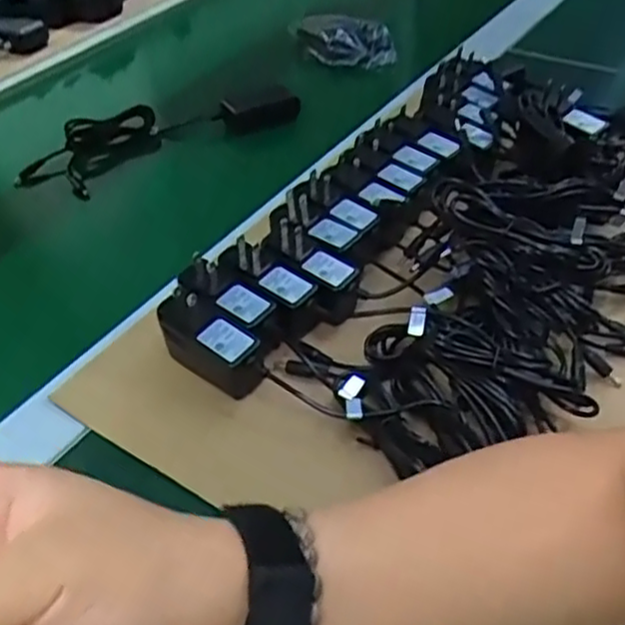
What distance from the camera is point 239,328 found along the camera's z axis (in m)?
0.443

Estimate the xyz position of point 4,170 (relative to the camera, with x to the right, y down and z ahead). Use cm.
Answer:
(-44.5, -20.6, 104.2)

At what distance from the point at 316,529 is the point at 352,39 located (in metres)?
0.696

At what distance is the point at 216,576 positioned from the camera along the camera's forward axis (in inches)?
8.94

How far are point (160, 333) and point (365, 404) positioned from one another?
0.143m

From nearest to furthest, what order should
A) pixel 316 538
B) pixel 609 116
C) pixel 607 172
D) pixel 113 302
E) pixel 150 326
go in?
1. pixel 316 538
2. pixel 150 326
3. pixel 607 172
4. pixel 609 116
5. pixel 113 302

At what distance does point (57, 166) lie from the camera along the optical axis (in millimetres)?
710

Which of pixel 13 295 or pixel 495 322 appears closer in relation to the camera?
pixel 495 322

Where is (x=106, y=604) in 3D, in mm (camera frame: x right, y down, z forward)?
(-60, 86, 212)

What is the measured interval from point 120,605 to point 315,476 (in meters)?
0.220

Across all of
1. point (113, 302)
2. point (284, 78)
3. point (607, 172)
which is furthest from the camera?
point (113, 302)

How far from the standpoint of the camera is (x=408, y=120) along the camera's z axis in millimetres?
606

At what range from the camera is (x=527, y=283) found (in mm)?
459

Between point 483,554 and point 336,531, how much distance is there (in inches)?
2.63

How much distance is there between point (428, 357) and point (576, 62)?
525 millimetres

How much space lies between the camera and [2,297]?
112.4 centimetres

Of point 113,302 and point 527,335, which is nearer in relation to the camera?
point 527,335

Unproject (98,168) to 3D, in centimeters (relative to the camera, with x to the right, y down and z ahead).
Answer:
(-22.1, -14.9, 74.3)

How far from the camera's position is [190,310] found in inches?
17.42

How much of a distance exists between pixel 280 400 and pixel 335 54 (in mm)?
533

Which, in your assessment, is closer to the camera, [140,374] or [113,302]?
[140,374]

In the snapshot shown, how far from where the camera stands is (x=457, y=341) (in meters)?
0.418

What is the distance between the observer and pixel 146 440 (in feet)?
1.424
